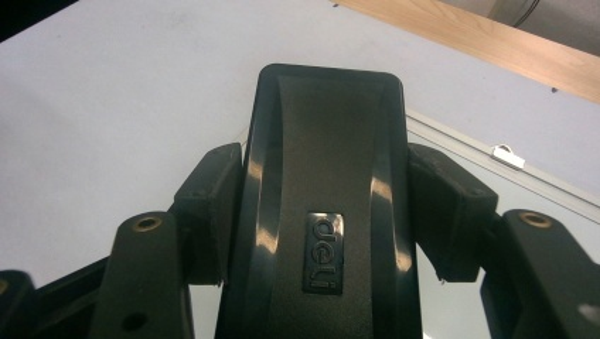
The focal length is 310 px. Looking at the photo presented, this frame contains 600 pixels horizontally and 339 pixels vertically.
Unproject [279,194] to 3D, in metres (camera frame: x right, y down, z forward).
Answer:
(-0.005, 0.006, 0.080)

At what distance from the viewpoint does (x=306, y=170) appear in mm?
81

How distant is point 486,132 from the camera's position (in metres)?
0.213

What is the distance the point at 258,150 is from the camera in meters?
0.083

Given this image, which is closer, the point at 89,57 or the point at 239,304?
the point at 239,304

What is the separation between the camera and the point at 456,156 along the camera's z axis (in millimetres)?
198

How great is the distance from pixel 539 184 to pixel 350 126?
174mm

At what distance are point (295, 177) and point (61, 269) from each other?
155mm

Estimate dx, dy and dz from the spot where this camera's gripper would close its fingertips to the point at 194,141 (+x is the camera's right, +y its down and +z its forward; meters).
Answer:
(-0.078, -0.027, 0.091)

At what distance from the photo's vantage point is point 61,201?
0.180m

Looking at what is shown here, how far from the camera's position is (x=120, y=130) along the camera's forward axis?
20.7 cm

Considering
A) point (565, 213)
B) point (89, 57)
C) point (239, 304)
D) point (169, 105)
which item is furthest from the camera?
point (89, 57)

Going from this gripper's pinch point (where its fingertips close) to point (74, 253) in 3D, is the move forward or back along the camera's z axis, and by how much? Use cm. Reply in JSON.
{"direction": "forward", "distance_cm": 5.2}

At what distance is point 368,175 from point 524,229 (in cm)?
3.6

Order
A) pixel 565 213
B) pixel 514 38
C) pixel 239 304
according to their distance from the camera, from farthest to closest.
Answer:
pixel 514 38
pixel 565 213
pixel 239 304

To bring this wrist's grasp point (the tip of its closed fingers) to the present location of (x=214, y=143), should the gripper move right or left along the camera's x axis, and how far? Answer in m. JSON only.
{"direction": "left", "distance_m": 0.065}

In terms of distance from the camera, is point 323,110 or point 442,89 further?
point 442,89

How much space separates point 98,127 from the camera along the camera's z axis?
20.7 cm

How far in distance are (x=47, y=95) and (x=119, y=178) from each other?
0.099 m

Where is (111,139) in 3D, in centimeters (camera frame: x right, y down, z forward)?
(-12.5, -2.1, 20.3)

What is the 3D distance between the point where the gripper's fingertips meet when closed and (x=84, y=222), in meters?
0.146

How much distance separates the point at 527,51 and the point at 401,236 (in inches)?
11.00

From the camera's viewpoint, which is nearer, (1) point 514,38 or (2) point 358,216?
(2) point 358,216

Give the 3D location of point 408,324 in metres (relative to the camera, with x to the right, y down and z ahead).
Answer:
(0.024, 0.034, 0.068)

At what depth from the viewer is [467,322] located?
0.149 metres

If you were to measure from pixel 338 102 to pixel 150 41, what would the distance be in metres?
0.233

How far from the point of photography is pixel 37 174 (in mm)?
188
